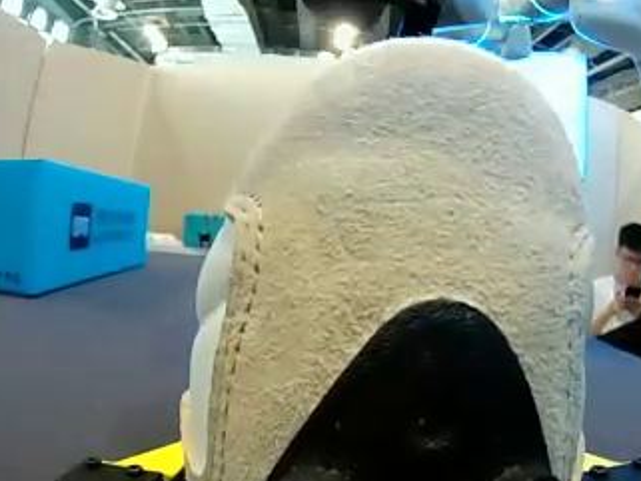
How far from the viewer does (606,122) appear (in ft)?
6.873

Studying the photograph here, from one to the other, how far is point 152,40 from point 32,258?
5789 mm

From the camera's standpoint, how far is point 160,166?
2.614 m

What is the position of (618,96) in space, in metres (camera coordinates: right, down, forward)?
(2.935, -1.560, 3.332)

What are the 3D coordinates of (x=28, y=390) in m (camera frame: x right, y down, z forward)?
(-0.154, 0.071, 0.171)

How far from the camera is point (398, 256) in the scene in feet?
0.212

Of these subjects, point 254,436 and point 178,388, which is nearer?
point 254,436

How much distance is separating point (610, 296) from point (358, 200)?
212.8 centimetres

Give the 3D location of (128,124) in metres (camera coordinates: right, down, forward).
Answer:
(-1.308, -0.799, 2.591)

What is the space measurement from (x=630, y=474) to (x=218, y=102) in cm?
274.6

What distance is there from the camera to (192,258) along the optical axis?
91.3cm

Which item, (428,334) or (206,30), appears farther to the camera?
(206,30)

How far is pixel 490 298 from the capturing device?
62 mm

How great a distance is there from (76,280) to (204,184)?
7.122 ft

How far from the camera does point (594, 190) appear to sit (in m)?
2.074

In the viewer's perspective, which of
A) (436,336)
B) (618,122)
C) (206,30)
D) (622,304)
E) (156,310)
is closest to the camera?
(436,336)

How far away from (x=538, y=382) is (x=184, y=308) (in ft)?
1.305

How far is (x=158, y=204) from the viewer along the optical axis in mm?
2611

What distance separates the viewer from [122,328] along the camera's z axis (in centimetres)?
31.4

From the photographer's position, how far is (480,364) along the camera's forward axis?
56 millimetres

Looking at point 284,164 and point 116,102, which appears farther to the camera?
point 116,102

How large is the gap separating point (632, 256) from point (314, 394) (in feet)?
6.810

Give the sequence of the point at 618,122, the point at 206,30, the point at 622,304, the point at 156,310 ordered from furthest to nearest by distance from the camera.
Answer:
the point at 206,30 → the point at 618,122 → the point at 622,304 → the point at 156,310
